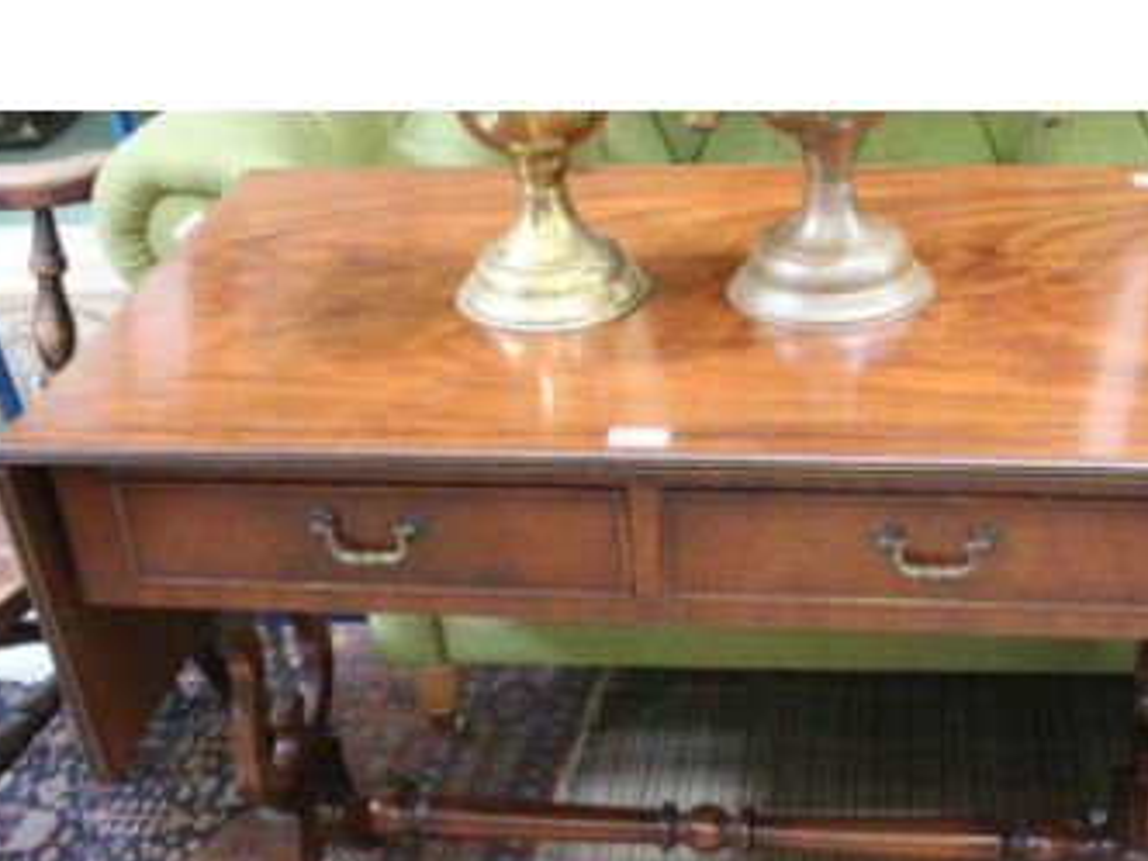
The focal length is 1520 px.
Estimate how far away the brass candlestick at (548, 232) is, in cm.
111.5
